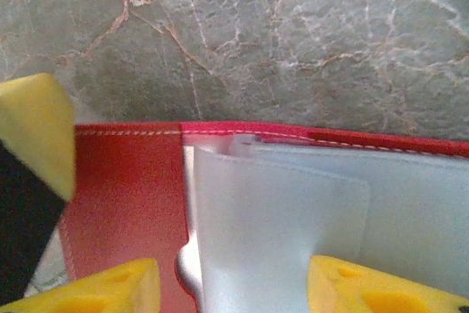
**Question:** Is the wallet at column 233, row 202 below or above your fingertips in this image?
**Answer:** Above.

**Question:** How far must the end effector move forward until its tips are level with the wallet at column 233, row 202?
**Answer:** 1.8 centimetres.

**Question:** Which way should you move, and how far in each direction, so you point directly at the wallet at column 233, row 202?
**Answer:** 0.1 centimetres right, 1.0 centimetres up.

